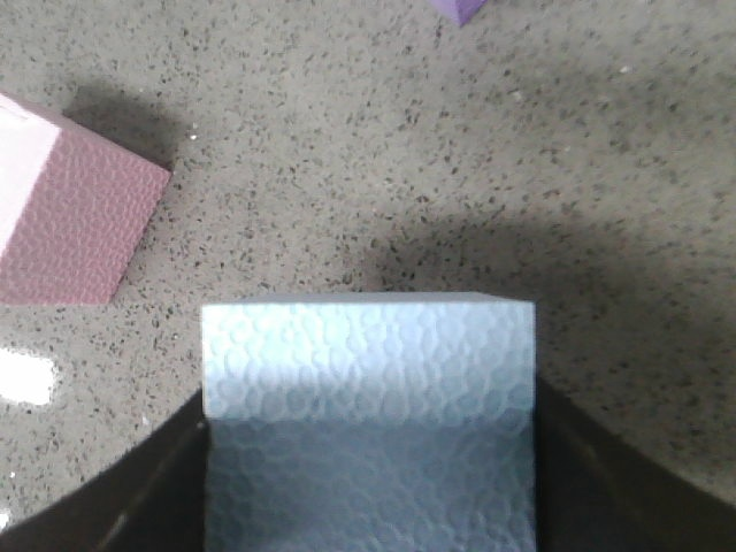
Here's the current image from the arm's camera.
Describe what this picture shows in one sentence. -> A close-up view of a speckled grey surface with a light blue textured block between dark gripper fingers at the bottom, a pink block at the left, and part of a purple object at the top edge.
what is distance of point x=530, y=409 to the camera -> 9.8 centimeters
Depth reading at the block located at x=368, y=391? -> 9.9 centimeters
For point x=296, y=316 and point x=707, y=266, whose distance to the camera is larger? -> point x=707, y=266
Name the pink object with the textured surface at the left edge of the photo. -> A pink block
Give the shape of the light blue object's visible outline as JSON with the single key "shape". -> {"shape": "rectangular"}
